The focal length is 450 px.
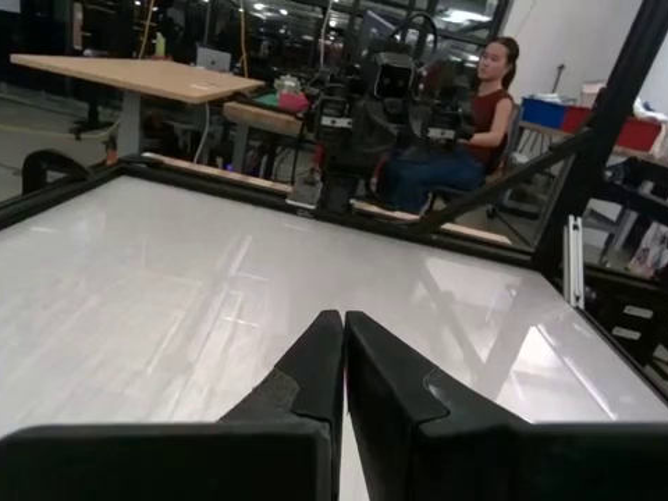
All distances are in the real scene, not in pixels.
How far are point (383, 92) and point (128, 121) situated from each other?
1.96 meters

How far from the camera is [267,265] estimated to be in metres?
0.58

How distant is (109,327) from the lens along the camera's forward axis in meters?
0.37

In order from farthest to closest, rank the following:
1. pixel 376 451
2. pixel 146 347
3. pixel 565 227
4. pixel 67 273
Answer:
pixel 565 227, pixel 67 273, pixel 146 347, pixel 376 451

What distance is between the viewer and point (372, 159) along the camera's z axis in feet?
2.00

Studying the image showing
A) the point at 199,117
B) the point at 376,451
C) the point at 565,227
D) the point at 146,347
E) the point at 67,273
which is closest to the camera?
the point at 376,451

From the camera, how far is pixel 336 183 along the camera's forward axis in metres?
0.76

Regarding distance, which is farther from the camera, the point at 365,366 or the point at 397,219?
the point at 397,219

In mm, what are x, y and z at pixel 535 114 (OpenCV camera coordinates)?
(1188, -806, 2772)

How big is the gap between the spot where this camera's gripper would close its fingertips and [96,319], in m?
0.34

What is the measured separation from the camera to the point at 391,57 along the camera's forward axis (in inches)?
23.34

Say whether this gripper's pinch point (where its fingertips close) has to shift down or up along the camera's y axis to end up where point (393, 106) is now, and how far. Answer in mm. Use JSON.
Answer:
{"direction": "up", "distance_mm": 206}

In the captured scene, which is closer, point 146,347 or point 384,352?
point 384,352

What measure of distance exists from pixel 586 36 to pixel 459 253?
3.25m

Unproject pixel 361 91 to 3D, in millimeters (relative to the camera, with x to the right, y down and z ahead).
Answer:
(35, -215, 615)

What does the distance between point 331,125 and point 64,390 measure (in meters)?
0.44

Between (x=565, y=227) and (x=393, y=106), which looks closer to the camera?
(x=393, y=106)

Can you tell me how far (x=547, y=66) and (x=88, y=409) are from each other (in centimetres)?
383.7

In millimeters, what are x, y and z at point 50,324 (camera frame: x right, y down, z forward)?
(-232, 61, 350)

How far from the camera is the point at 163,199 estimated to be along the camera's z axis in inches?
28.76

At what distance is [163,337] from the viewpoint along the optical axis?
37.5 cm

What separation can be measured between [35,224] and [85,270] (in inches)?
5.61

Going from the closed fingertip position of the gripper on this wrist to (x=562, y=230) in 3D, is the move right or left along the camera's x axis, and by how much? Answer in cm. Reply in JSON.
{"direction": "right", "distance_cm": 37.2}

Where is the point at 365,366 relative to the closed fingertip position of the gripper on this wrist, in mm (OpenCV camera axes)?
(4, 1, -27)

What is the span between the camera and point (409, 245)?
81.9 cm

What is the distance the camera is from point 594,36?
3258 mm

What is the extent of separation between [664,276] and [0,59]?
4.77 meters
